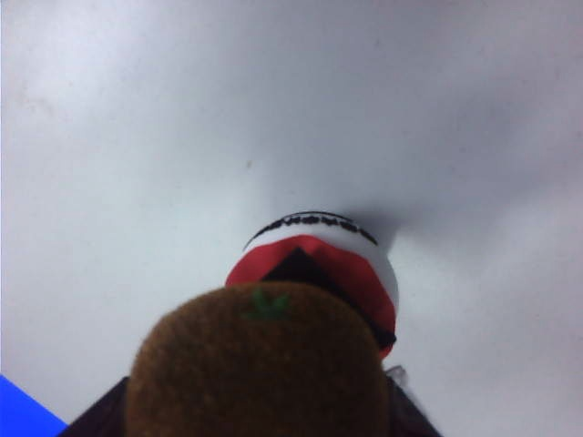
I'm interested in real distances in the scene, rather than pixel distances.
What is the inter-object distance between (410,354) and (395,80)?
0.363 ft

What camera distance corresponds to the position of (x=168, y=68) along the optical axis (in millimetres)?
155

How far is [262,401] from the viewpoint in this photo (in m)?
0.067

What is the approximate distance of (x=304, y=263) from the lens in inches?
4.25

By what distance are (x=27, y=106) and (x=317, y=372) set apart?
17.1cm

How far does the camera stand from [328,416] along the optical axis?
68mm

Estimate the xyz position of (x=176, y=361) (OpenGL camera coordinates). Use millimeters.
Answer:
(-21, -25, -72)

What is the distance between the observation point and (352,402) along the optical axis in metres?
0.070

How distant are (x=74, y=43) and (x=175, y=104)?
0.149 feet

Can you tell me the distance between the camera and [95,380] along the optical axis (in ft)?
0.718

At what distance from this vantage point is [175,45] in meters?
0.151

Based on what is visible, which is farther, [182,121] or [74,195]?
[74,195]

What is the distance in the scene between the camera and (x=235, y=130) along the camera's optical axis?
0.157 meters

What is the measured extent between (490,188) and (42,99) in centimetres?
17.8

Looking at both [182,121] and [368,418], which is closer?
[368,418]

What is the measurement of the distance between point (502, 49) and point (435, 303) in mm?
94

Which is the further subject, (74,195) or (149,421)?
(74,195)

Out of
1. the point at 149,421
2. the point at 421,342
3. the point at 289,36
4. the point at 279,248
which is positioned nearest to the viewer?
the point at 149,421

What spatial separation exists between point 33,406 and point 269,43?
9.27 inches

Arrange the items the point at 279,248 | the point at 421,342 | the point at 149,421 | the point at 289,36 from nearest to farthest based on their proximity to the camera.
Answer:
1. the point at 149,421
2. the point at 279,248
3. the point at 289,36
4. the point at 421,342

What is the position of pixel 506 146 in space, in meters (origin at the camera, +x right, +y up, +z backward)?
(0.070, 0.024, -0.140)

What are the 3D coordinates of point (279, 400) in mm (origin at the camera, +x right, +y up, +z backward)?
(-3, -30, -68)

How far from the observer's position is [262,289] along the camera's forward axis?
0.267 ft
